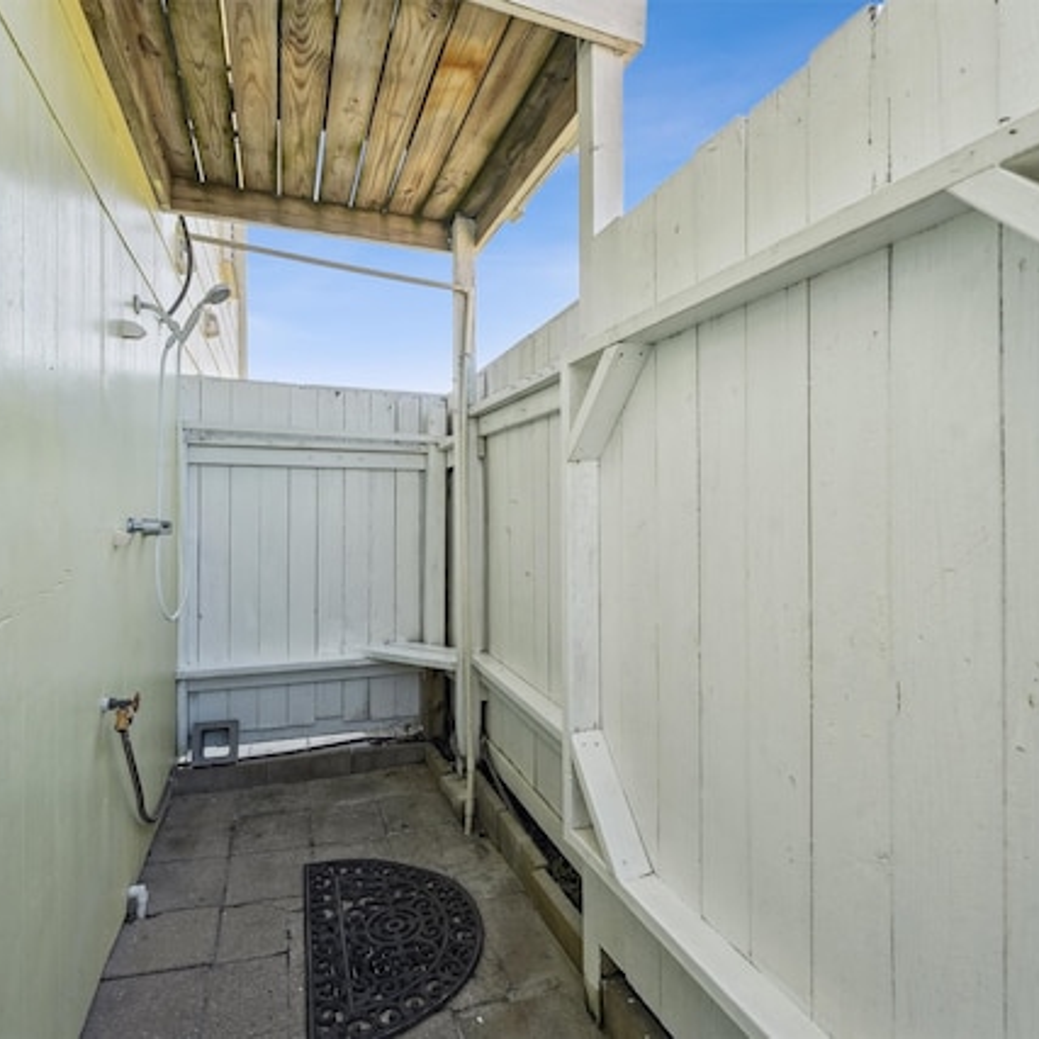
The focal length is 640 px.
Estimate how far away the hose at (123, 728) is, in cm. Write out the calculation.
Edges: (123, 698), (143, 823)
Physical span ≈ 37.9 cm
Span in pixels = √((143 − 123)² + (823 − 698)²) = 127 px
Depth = focal length × physical span / span in pixels = 640 × 37.9 / 127 = 191.0 cm
